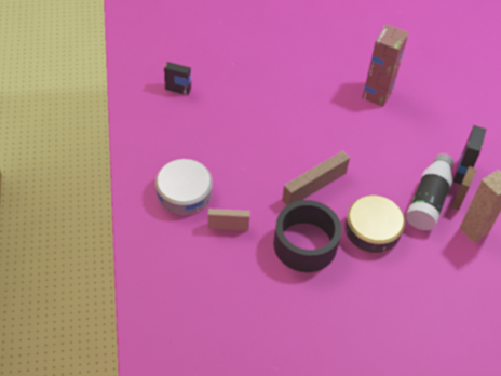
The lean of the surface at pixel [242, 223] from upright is 0°.
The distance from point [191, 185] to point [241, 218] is 93 mm.
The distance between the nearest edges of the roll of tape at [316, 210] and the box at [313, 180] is 21 mm.
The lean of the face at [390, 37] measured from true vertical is 90°.
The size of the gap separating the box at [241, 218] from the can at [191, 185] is 22 mm.
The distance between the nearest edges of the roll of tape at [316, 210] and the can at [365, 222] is 16 mm.
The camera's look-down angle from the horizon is 54°.
